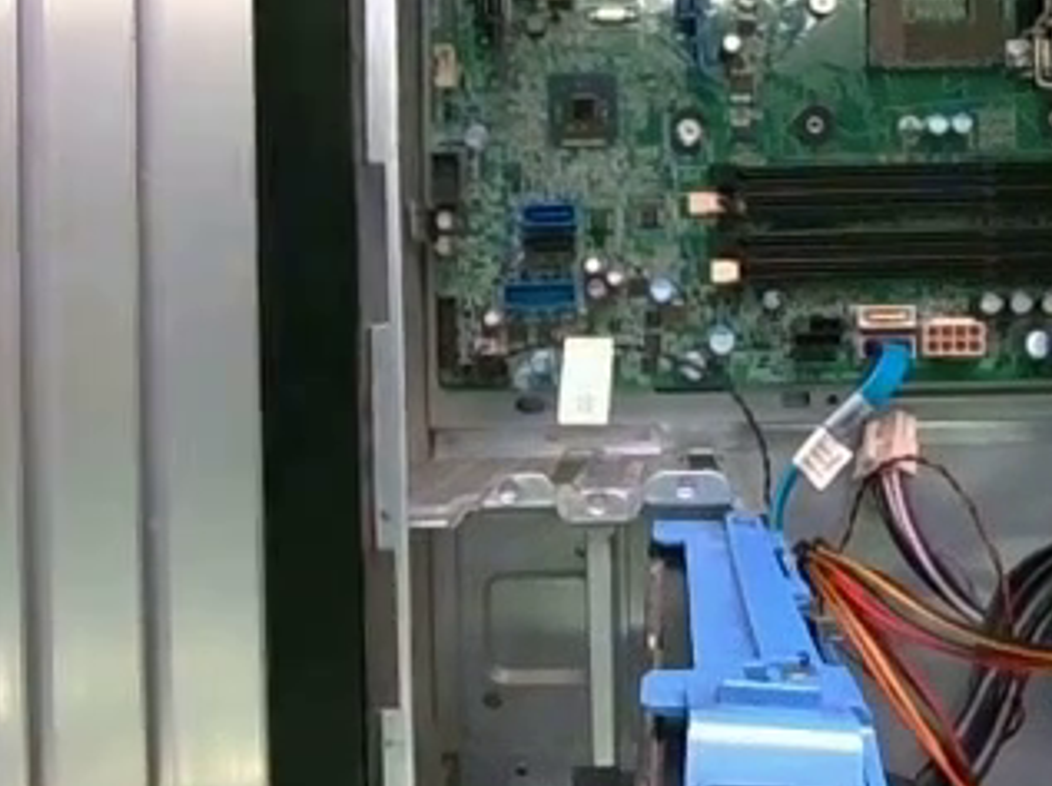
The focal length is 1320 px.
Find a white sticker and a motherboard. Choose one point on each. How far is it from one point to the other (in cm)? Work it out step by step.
White sticker: pixel (589, 356), depth ≈ 35.1 cm
Motherboard: pixel (758, 140), depth ≈ 40.5 cm
Offset across the image ≈ 8.2 cm
Depth offset = 40.5 − 35.1 = 5.4 cm
Total distance = √(offset across the image² + depth offset²) = √(8.2² + 5.4²) = 9.8 cm
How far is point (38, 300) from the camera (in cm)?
43.0
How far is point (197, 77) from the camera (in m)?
0.430
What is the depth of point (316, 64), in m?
0.252
